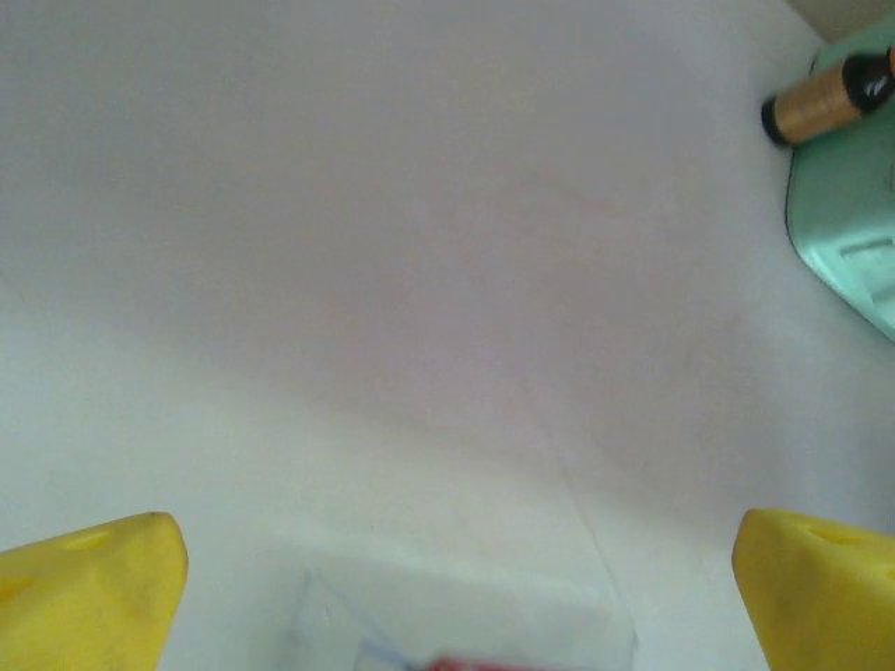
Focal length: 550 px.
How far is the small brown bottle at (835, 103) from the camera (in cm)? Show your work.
True size ~ 4.2 cm
Endpoints: (821, 70), (845, 124)
Apparent size = sqrt((845 - 821)**2 + (124 - 70)**2) = 59 px
Depth = focal length * true size / apparent size = 550 * 4.2 / 59 = 39.2 cm
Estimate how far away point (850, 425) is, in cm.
44.4
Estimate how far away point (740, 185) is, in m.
0.408
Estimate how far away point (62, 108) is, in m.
0.206
